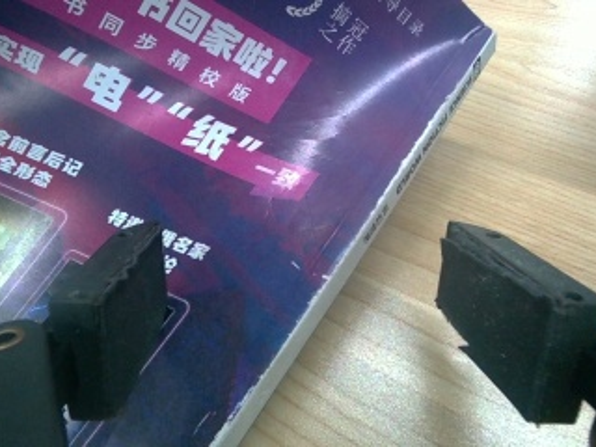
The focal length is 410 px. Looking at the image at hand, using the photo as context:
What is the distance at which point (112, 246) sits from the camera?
2.97 inches

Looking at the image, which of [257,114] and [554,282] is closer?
[554,282]

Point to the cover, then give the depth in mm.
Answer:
(181,140), 100 mm

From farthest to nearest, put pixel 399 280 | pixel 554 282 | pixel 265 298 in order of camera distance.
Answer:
1. pixel 399 280
2. pixel 265 298
3. pixel 554 282

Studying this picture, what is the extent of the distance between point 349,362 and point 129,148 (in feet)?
0.267

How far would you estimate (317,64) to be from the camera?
0.346 ft

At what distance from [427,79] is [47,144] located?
0.316 feet

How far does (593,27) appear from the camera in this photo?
189 mm

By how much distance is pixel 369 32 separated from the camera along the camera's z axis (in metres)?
0.107

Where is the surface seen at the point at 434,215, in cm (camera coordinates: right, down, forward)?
(4.5, -0.3, 13.9)

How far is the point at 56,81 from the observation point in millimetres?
96

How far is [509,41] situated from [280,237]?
0.525 ft

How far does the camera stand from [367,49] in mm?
107

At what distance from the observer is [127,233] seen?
8.0cm

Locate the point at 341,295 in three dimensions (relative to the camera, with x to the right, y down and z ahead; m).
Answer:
(0.013, 0.022, 0.125)

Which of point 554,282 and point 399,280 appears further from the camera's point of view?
point 399,280

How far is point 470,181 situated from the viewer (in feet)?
0.478

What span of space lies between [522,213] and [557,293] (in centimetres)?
8.2
